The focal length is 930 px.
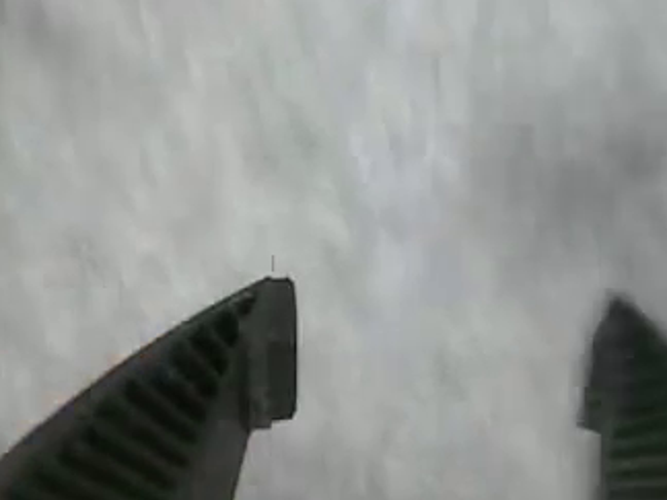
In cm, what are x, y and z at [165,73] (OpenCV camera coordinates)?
(-3.8, -4.0, 20.9)

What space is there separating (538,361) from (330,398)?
2.07 inches

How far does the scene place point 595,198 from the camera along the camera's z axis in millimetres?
221

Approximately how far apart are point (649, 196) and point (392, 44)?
73 millimetres

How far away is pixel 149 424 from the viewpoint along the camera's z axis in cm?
10.3

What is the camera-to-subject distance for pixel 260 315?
0.418ft

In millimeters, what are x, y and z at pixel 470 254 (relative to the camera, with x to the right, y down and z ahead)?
(33, 1, 224)

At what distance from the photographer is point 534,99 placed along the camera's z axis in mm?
213

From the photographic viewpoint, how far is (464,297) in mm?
228

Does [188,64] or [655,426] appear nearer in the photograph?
[655,426]

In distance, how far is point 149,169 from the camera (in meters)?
0.215

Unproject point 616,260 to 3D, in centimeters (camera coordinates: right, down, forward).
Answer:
(6.9, 0.2, 22.6)

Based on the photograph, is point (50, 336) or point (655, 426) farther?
point (50, 336)

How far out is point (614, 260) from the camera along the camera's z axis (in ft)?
0.742

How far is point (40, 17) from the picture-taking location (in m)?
0.204

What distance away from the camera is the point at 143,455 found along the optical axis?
0.099 meters

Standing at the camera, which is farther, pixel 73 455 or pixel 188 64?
pixel 188 64

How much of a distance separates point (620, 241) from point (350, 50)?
0.264ft

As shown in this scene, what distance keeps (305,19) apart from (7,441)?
0.413 ft

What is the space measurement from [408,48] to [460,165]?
3.1cm
